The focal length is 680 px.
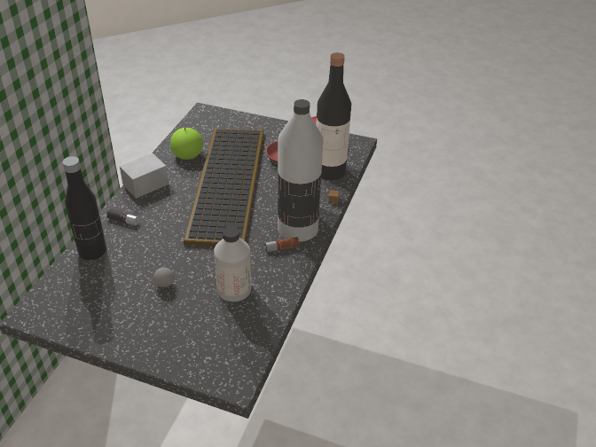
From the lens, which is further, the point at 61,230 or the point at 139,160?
the point at 61,230

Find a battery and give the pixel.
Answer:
[122, 217]

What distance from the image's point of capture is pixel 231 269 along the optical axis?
1246 mm

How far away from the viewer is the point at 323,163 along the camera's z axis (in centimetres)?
157.7

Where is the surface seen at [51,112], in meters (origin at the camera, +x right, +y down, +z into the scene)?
(-0.654, -0.296, 1.762)

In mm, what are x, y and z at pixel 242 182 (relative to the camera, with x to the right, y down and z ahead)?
(-129, -96, 1566)

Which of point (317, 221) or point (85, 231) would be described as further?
point (317, 221)

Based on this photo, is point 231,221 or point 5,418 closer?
point 231,221

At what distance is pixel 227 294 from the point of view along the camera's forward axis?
1.293 meters

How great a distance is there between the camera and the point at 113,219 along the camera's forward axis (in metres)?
1.471

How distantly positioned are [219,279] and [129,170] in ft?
1.342

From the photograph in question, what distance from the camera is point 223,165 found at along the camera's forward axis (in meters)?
1.610

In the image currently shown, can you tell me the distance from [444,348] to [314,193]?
3.414 feet

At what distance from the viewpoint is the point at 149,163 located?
5.070 feet

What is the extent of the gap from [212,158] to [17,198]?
1.742 feet

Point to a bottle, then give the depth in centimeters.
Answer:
(334, 121), 149.5 centimeters

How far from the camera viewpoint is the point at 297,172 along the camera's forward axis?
51.90 inches

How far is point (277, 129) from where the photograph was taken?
5.779 feet

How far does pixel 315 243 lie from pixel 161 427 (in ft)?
2.828

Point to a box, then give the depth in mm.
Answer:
(144, 175), 1513 mm
